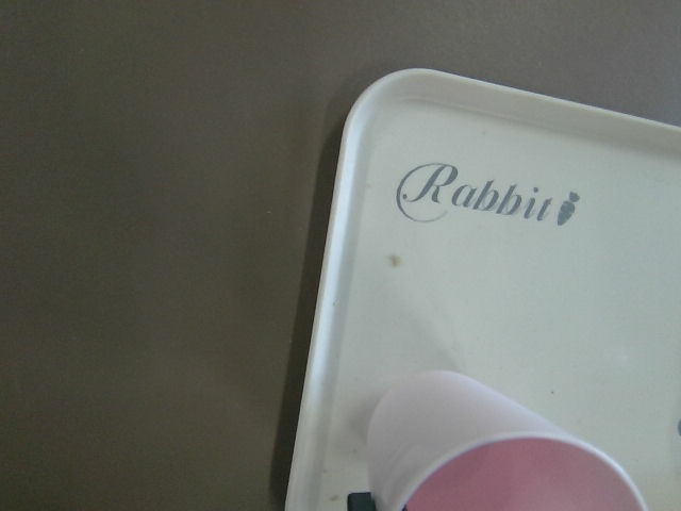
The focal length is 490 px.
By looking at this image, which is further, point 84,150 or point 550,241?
point 550,241

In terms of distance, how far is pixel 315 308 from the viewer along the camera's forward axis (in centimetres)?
21.3

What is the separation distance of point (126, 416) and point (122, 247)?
69mm

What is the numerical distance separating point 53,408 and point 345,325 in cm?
12.2

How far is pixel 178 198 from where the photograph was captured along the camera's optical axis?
0.669ft

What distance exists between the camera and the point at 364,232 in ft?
0.710

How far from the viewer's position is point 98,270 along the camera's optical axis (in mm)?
199

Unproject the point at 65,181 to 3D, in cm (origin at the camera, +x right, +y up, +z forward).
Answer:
(-10.9, 3.1, 19.6)

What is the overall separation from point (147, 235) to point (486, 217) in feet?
0.485

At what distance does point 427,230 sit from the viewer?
22.1 centimetres

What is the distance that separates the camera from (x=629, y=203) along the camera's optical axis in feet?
0.782

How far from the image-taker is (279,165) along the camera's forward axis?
0.692 feet

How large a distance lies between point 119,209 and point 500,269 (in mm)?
167

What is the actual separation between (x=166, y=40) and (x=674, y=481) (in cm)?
31.2

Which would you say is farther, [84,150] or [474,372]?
[474,372]

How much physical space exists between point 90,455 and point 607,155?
0.866ft

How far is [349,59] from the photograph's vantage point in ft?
0.709

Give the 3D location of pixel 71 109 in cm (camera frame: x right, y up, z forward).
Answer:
(-10.7, 5.9, 19.7)

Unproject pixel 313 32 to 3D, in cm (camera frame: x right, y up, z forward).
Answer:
(-1.2, 9.7, 21.3)

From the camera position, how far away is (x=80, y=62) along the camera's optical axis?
0.197 meters
